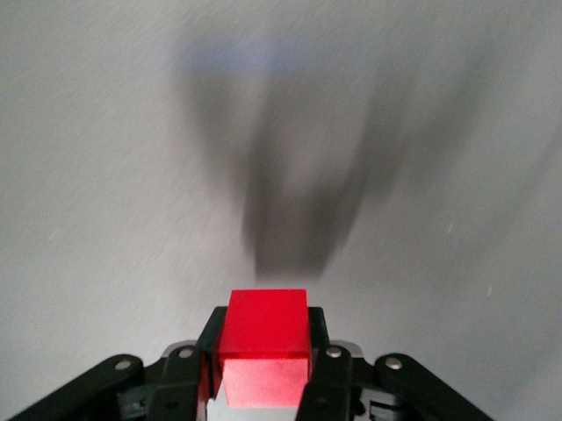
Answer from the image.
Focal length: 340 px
Give the depth of the spot at (471, 93) relative to the camera. Answer: 14.0 centimetres
For the spot at (358, 331) and the spot at (454, 73), which is farther from the camera? Answer: The spot at (358, 331)
What distance separates the spot at (70, 167) from the camera? Answer: 14.7 centimetres
Taking depth into account, what's the distance between the spot at (167, 379) and the spot at (454, 73)? Answer: 15.2 centimetres
How far does the spot at (422, 346) lie from the point of view of this shot? Answer: 21.4 centimetres
Please estimate how far the spot at (70, 167) lies from the spot at (205, 301). Answer: 9.4 centimetres
Estimate the distance from the camera to the spot at (167, 379). Answer: 9.9 centimetres
